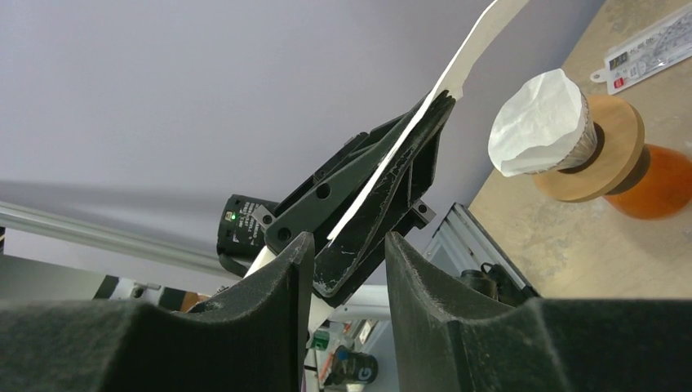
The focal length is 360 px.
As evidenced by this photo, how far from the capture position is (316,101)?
61.5 centimetres

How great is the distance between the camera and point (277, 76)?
584 millimetres

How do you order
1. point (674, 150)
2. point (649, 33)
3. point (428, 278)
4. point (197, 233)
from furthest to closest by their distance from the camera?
point (197, 233) > point (649, 33) > point (674, 150) > point (428, 278)

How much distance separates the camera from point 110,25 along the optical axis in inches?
20.04

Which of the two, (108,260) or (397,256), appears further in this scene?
(108,260)

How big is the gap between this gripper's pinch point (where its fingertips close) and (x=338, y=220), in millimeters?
52

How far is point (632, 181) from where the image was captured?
0.368 metres

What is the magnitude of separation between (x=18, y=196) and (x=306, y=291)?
0.771 m

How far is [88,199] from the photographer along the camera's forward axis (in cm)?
64.6

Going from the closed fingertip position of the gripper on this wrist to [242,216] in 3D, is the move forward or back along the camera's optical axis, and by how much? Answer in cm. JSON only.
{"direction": "forward", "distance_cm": 13.3}

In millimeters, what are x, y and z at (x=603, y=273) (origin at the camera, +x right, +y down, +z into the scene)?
(325, 93, 454)

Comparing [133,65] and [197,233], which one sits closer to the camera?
[133,65]

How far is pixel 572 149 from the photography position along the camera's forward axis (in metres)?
0.330

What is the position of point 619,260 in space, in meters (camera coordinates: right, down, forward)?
(0.336, 0.074, 0.441)

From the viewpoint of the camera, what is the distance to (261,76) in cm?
58.0

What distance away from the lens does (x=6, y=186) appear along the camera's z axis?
61.1cm

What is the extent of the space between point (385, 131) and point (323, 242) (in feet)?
0.278

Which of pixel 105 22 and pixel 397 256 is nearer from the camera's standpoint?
pixel 397 256

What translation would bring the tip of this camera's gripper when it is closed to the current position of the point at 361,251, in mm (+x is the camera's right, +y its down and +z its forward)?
(7, 12, 49)

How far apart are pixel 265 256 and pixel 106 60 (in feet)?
1.680

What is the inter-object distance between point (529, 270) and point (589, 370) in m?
0.598

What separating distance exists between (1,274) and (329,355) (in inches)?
114.07

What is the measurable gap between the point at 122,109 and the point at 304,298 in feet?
2.000

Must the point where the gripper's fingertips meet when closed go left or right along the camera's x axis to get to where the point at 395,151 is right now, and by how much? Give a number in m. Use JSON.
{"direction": "right", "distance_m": 0.023}

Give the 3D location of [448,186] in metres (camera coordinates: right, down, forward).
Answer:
(0.204, -0.033, 0.758)

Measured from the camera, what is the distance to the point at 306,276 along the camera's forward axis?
11.8cm

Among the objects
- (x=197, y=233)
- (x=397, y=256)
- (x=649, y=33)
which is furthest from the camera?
(x=197, y=233)
